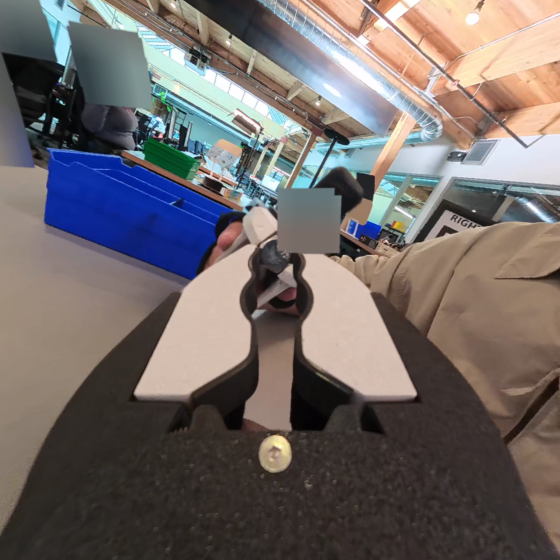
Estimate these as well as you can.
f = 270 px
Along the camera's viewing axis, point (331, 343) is 0.077 m out.
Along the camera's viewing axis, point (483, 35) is 2.910 m out.
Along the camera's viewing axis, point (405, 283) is 0.431 m out.
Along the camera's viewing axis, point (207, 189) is 1.614 m out.
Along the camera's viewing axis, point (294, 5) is 2.847 m out.
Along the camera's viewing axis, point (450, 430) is 0.058 m out.
